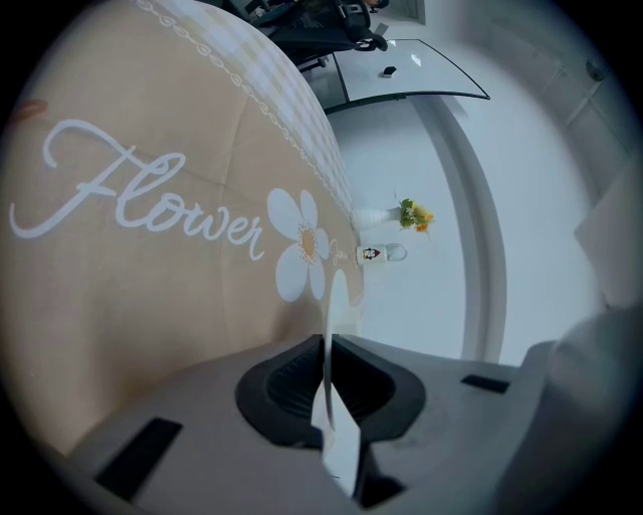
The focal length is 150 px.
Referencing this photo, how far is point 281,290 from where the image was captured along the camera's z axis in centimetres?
15.5

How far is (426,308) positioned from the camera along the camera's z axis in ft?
2.145

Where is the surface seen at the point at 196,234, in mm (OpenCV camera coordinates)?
(-80, -13, 80)

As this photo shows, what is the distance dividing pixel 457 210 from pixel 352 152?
0.737 metres

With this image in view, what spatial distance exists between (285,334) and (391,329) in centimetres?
74.6

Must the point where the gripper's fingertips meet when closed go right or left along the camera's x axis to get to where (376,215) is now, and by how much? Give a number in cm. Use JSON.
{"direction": "right", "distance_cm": 20.1}

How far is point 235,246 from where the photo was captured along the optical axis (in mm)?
109

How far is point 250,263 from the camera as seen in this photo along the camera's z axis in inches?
4.77

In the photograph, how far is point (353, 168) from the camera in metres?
0.872

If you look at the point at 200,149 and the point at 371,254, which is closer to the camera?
the point at 200,149

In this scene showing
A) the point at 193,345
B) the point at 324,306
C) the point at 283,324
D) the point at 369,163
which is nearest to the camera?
the point at 193,345

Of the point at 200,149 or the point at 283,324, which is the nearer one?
the point at 200,149

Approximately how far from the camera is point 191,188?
0.248 feet

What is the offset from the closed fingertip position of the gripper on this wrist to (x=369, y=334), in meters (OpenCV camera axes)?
(0.246, 0.370, 0.629)

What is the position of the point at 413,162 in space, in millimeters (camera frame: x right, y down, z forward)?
(546, -558, 737)

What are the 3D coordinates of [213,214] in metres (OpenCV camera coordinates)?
(-0.077, -0.029, 0.092)

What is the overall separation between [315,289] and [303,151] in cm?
24.1

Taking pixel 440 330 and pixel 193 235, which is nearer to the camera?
pixel 193 235

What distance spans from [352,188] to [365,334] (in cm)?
84.3

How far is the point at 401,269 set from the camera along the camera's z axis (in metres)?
0.722

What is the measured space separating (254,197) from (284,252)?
6.8 centimetres

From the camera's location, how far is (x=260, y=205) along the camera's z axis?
0.138 meters

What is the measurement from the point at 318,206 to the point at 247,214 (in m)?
0.179

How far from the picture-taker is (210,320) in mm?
81

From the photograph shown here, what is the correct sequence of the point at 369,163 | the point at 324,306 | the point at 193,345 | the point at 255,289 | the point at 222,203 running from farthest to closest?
the point at 369,163 → the point at 324,306 → the point at 255,289 → the point at 222,203 → the point at 193,345

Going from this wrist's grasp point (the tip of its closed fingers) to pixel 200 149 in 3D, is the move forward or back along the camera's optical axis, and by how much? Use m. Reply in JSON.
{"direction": "back", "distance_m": 0.032}

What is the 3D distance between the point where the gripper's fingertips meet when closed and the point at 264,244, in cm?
9.4
